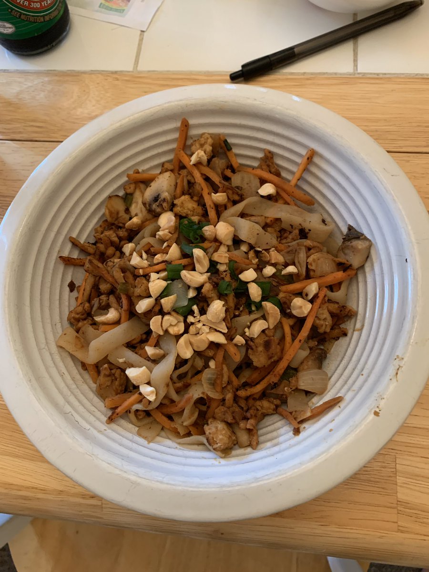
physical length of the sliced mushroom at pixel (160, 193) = 3.0 cm.
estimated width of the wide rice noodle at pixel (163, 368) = 1.1 cm.
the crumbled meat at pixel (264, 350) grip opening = 2.0 cm.
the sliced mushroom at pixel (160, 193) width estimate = 1.8 cm.
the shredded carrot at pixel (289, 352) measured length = 8.2 cm.
